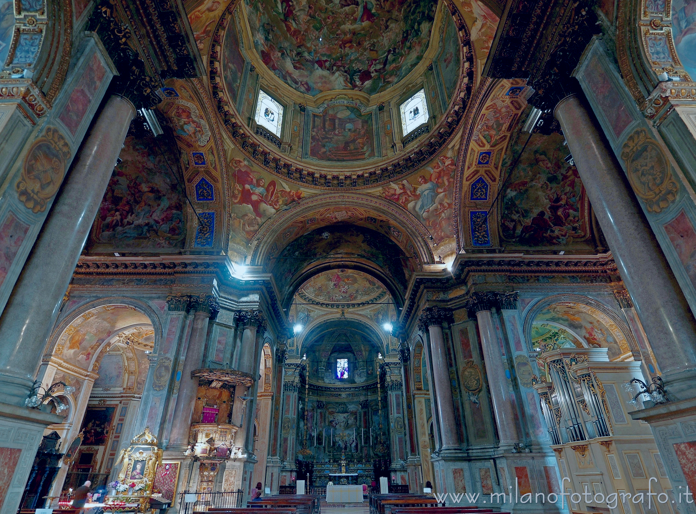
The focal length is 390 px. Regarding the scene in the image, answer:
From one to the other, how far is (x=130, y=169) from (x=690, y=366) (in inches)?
618

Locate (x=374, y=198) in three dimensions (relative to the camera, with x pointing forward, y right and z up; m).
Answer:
(17.81, 1.21, 2.68)

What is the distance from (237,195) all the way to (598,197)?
13.2m

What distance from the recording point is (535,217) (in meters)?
15.2

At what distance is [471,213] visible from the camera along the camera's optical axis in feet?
50.4

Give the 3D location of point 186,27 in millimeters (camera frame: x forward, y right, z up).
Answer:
(7707, -3221, 4573)

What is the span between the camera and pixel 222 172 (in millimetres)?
14922

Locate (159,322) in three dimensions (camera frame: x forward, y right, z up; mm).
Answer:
(13523, -6586, -2280)

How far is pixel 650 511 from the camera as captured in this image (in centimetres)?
834

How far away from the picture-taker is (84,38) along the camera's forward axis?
20.6 ft

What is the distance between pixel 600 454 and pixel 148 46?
1317cm

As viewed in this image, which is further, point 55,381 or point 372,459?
point 372,459

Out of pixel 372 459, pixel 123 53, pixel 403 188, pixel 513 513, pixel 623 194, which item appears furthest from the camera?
pixel 372 459

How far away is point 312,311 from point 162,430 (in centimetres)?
1935

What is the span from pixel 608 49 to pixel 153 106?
8.25m

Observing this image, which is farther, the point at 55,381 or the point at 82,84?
the point at 55,381

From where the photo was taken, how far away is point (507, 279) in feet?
47.2

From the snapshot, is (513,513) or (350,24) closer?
(513,513)

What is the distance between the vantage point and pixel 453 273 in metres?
15.3

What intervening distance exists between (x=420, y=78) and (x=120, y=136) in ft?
46.9

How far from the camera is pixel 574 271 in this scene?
14492 millimetres

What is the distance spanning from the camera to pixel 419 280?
15.8 meters

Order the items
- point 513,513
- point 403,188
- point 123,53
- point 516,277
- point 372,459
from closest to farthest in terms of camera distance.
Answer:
point 123,53, point 513,513, point 516,277, point 403,188, point 372,459
